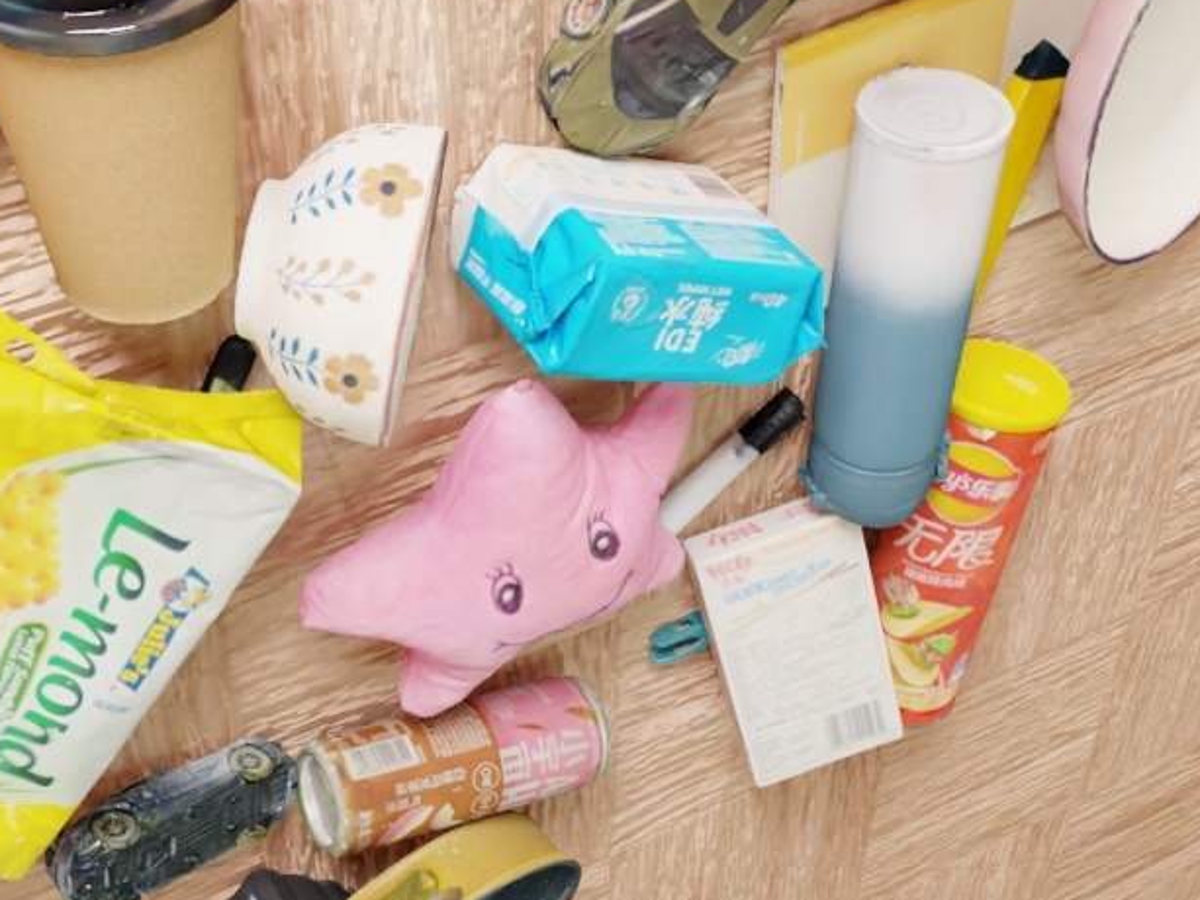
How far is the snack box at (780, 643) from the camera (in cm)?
92.5
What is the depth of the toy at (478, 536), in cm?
76.7
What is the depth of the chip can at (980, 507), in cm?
94.5
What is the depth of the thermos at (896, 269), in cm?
80.1
